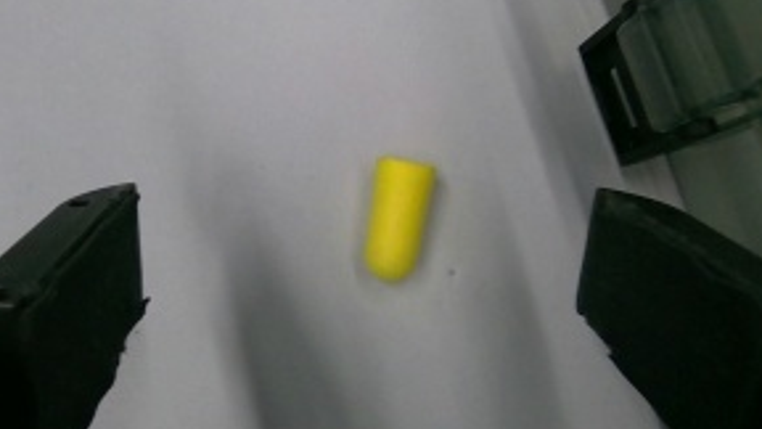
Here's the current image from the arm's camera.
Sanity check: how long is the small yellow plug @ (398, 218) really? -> 25 mm
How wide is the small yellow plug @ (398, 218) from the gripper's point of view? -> 13 mm
